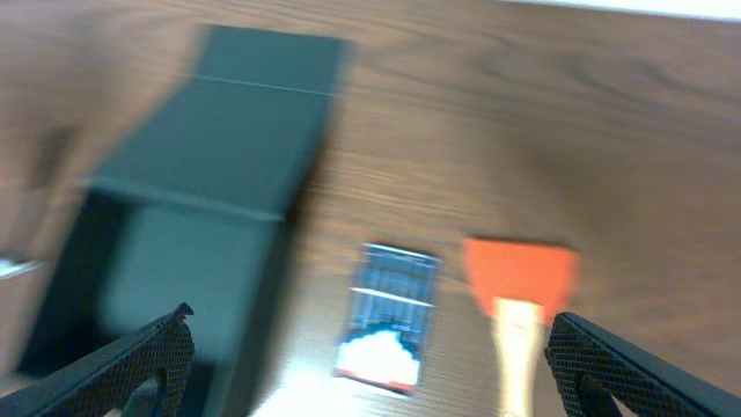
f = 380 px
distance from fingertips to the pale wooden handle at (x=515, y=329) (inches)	12.1
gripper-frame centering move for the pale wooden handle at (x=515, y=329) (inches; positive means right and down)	[5.5, 7.1]
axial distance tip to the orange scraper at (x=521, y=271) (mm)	236
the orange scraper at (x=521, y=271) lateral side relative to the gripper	right
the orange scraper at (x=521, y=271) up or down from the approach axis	down
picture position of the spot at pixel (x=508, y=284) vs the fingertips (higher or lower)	higher
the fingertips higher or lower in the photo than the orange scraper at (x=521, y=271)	lower
